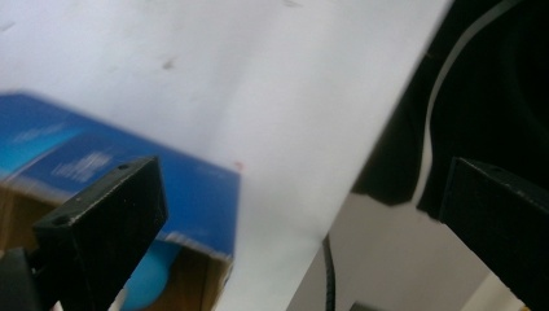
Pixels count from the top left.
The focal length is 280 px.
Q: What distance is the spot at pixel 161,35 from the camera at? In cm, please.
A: About 29.1cm
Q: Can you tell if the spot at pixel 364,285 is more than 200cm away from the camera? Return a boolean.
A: False
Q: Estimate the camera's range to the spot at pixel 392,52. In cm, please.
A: About 31.9cm
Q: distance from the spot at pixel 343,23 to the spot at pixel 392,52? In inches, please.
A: About 2.6in
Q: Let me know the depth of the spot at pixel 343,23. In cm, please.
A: About 30.5cm
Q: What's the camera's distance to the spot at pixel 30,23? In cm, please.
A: About 27.8cm
